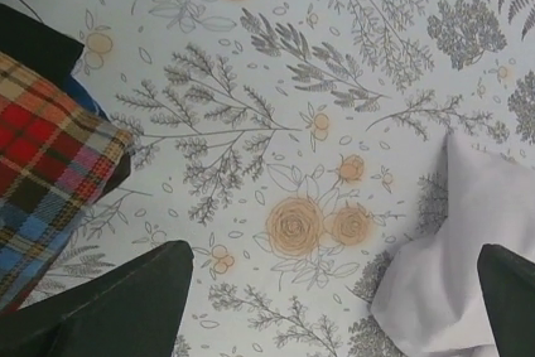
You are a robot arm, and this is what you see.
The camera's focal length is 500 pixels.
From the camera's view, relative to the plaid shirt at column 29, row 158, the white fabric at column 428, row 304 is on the right.
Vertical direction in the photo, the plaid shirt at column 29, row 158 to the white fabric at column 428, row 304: down.
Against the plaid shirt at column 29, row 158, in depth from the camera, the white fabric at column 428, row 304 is farther.
